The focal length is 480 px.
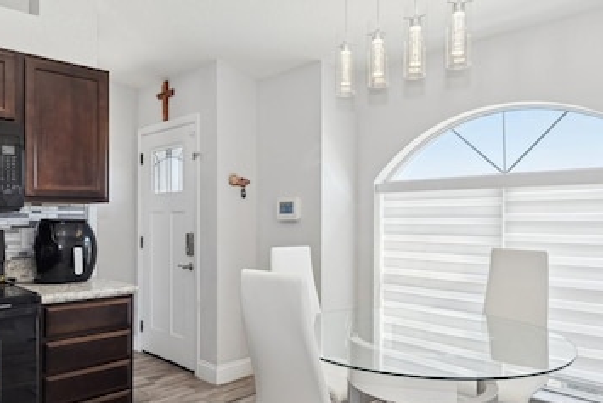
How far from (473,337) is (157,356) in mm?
3309

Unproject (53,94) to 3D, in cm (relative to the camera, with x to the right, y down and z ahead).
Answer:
(-136, -58, 270)

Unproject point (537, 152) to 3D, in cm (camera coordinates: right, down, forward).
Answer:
(151, -31, 311)

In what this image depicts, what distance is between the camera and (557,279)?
2933mm

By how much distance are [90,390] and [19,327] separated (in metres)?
0.52

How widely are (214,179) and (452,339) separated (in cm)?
238

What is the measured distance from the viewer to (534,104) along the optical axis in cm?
310

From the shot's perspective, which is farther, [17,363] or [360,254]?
[360,254]

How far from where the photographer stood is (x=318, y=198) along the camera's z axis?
3.75 metres

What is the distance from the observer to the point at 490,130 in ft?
11.0

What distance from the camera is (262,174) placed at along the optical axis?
422 centimetres

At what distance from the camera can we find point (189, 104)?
4.26 metres

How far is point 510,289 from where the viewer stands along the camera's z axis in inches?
109

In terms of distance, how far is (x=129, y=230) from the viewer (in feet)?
15.7

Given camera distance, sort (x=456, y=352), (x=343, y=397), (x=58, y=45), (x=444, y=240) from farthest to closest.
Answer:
(x=444, y=240)
(x=58, y=45)
(x=343, y=397)
(x=456, y=352)

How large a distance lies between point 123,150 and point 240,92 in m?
1.44

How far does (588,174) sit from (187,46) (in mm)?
2840

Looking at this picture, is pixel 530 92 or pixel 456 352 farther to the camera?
pixel 530 92

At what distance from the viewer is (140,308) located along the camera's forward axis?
4.75 metres

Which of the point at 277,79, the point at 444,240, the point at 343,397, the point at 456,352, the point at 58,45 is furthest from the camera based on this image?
the point at 277,79

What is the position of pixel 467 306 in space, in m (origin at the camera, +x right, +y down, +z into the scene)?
(1.16, 0.74, 3.33)

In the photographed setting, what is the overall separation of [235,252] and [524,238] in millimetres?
2219
